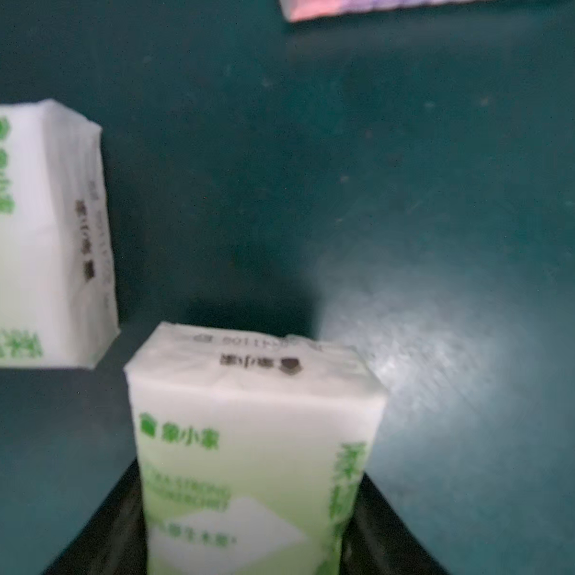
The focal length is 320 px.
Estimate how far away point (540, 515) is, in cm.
11.0
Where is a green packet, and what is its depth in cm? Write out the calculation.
Position in the image: (254, 438)
Endpoints: (136, 448), (371, 448)
Span in the image = 371 - 136 = 235 px
True span ≈ 4.5 cm
Distance from the camera = focal length · true span / span in the image = 320 · 4.5 / 235 = 6.1 cm
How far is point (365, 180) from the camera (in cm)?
8.4
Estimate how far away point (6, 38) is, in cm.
7.6
